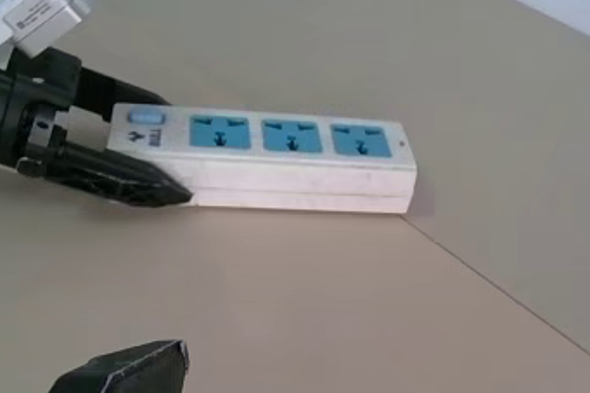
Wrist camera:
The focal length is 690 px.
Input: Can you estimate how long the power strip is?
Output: 0.163 m
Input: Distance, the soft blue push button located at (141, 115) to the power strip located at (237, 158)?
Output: 0.063 m
